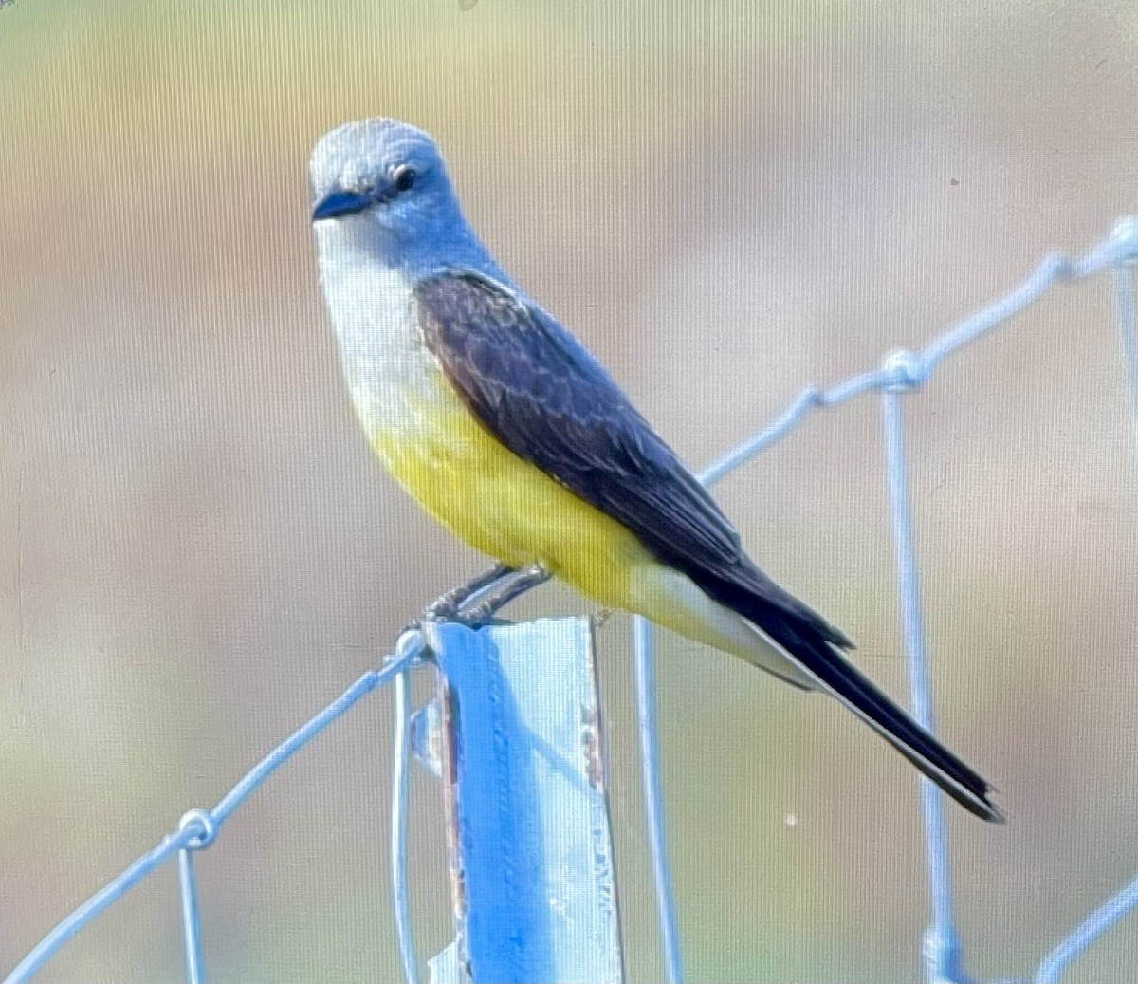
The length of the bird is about two hundred three millimetres.
